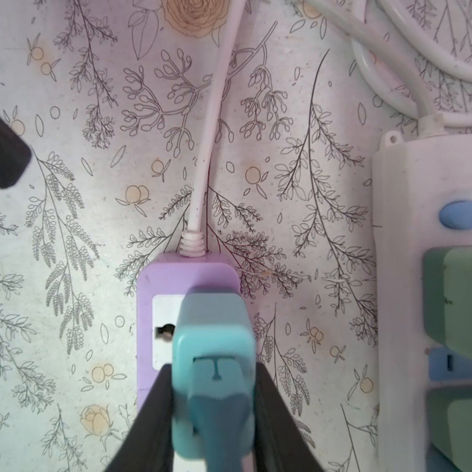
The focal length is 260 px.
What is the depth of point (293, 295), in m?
0.16
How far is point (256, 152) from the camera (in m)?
0.15
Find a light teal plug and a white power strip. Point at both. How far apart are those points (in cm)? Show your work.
Light teal plug: at (214, 338), depth ≈ 8.0 cm
White power strip: at (429, 172), depth ≈ 12.5 cm
Difference in the image plane ≈ 11.6 cm
Depth difference = 12.5 − 8.0 = 4.5 cm
Total distance = √(difference in the image plane² + depth difference²) = √(11.6² + 4.5²) = 12.4 cm
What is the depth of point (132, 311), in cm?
15.5
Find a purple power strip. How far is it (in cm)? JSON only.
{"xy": [175, 274], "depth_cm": 12.3}
